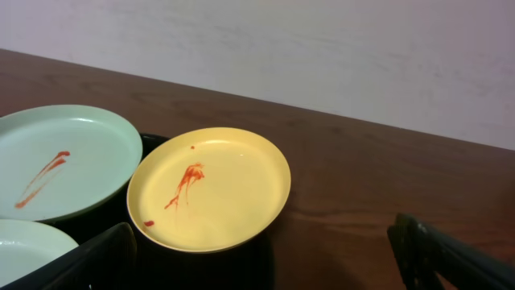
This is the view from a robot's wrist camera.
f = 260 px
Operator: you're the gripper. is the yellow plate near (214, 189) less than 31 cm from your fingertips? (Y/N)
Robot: Y
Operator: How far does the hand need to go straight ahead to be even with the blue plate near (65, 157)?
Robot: 20.9 cm
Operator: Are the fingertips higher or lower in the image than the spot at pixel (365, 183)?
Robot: lower
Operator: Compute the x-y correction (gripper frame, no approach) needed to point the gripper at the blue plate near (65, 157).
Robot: left: 23.4 cm / down: 7.6 cm
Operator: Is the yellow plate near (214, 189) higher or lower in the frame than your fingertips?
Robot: higher
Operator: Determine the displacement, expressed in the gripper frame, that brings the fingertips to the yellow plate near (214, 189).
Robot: left: 5.0 cm / down: 10.9 cm / forward: 19.0 cm
